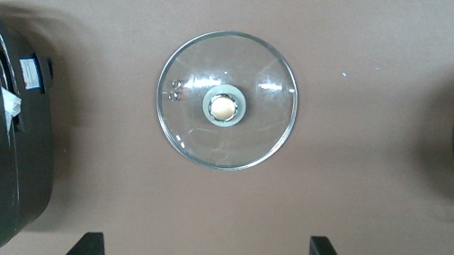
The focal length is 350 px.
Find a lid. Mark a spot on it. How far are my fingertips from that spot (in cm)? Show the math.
Where the fingertips would meet: pixel (207, 254), depth ≈ 16.4 cm
Lid: pixel (227, 94), depth ≈ 54.7 cm
Forward = object depth - fingertip depth = 54.7 - 16.4 = 38.3 cm
Right of the fingertips ≈ 0.8 cm
Down from the fingertips ≈ -10.7 cm
Straight-line distance = √(forward² + right² + down²) = √(38.3² + 0.8² + (-10.7)²) = 39.8 cm
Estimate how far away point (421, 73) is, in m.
0.578
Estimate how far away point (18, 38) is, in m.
0.512
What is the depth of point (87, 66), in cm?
60.1
